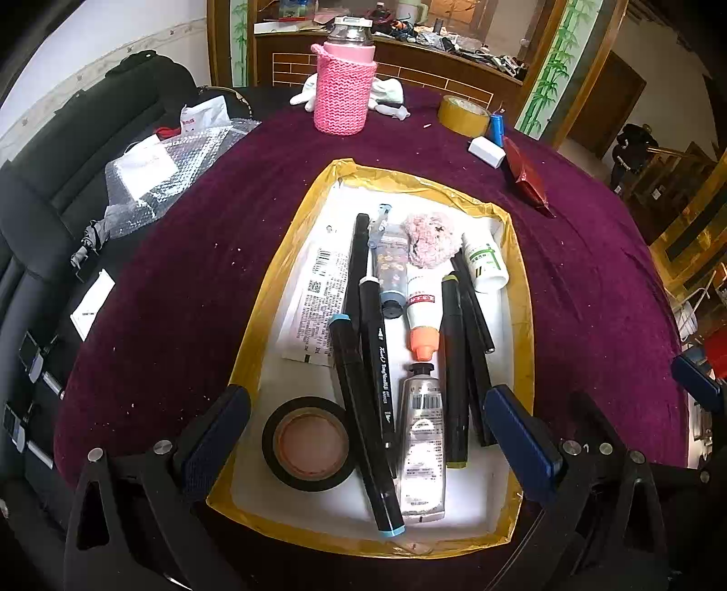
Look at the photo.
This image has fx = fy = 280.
Question: Where in the image do you see a black tape roll, and how far from the camera (in centimeters)? Write 'unknown' for anything that's not in the picture.
Answer: (311, 443), 15.4 cm

Question: At which pixel can you see a pink knit-covered bottle, and how far away, in centimeters? Write 'unknown' for anything that's not in the picture.
Answer: (346, 87), 27.2 cm

Question: Find a small white bottle. Give the pixel, then the depth in centimeters. Write 'unknown' for anything that's not in the picture.
Answer: (486, 264), 21.1 cm

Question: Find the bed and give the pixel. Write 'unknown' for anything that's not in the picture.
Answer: unknown

Question: What's the z-distance of the spot at (306, 297) from the camera?
Answer: 20.2 cm

